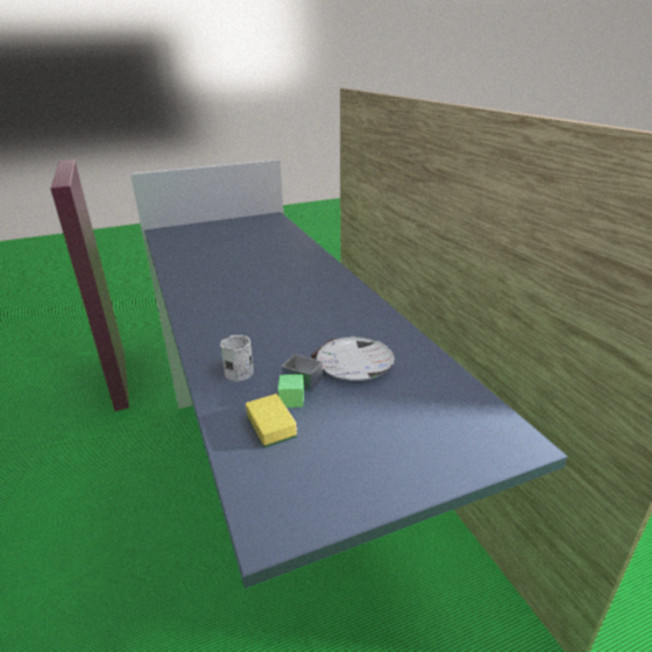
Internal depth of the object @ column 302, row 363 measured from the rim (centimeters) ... 4.3 cm
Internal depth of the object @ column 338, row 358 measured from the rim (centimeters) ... 1.6 cm
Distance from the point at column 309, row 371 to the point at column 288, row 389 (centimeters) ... 12.4 cm
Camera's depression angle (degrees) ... 29 deg
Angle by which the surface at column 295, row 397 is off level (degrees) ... 90 deg
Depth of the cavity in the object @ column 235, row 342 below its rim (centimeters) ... 7.7 cm
